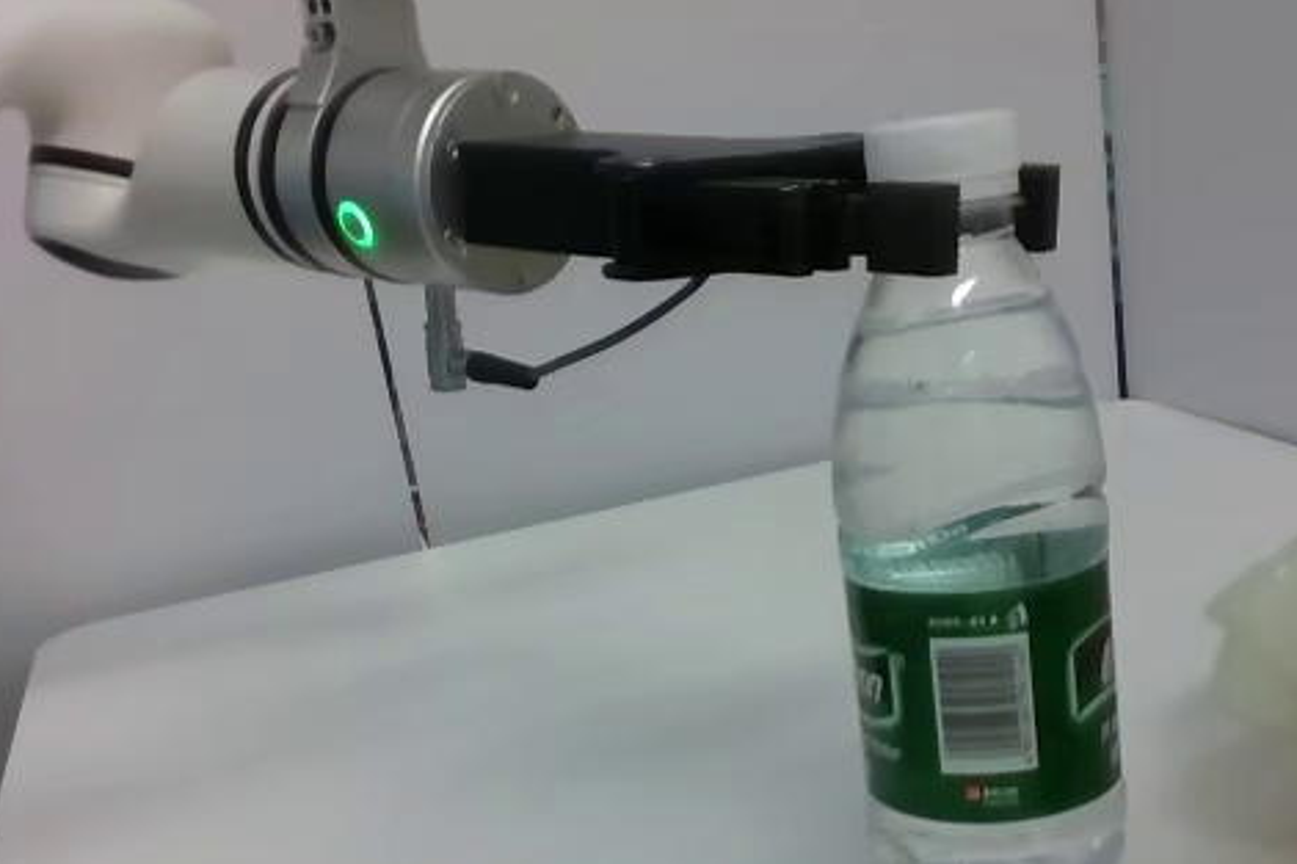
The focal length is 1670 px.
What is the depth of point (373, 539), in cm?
86.6
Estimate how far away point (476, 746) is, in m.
0.610
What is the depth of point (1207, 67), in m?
0.807
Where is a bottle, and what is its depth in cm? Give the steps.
Pixel: (972, 512)
Endpoints: (843, 556), (1107, 539)
Span in pixels = sqrt((1107 - 843)**2 + (556 - 539)**2) = 265 px
Physical span ~ 5.9 cm
Depth = focal length * physical span / span in pixels = 1670 * 5.9 / 265 = 37.2 cm
